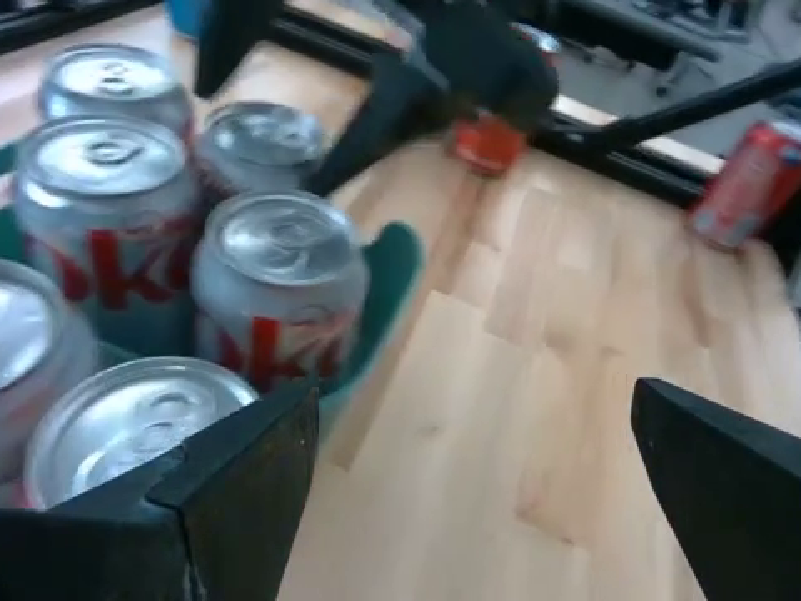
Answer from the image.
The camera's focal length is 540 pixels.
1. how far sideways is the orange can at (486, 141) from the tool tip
Estimate: 40 mm to the right.
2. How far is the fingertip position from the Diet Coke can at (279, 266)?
104 mm in a straight line.
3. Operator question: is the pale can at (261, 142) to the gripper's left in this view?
Yep
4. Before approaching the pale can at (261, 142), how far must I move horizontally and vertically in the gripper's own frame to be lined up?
Shift 83 mm to the left and 42 mm up.
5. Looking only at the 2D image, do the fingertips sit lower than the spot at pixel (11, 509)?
Nope.
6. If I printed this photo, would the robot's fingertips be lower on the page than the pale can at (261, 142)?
Yep.
